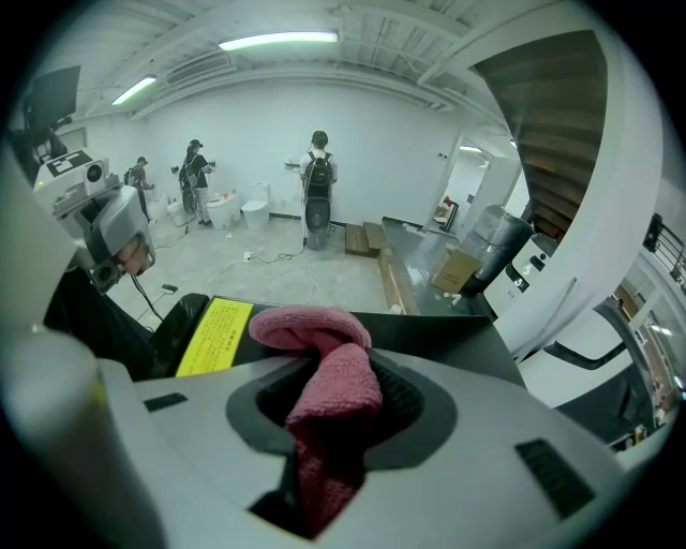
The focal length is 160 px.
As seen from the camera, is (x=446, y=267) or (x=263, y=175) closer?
(x=446, y=267)

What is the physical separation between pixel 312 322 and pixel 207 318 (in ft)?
0.349

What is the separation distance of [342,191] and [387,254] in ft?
4.956

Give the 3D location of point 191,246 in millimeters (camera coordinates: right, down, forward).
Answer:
(-2459, -421, 2106)

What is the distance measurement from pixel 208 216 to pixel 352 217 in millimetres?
2868

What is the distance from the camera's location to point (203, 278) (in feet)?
5.622

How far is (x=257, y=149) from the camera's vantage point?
91.61 inches

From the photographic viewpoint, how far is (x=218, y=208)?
2306mm

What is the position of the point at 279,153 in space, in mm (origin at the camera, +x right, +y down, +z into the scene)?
(-1077, -2093, 2408)

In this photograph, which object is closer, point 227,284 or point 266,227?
point 227,284

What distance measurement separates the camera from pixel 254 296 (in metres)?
1.677

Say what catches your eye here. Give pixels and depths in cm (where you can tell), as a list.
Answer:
- pink cloth (334, 402)
- yellow label (219, 335): 11.0 cm
- mini fridge (451, 337): 15.5 cm

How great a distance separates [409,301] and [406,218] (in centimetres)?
223.8

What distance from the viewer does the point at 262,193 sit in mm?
2676

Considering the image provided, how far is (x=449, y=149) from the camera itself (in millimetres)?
2244

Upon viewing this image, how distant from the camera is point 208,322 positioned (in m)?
0.116

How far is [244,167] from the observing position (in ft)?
8.232

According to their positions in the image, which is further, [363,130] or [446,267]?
[363,130]
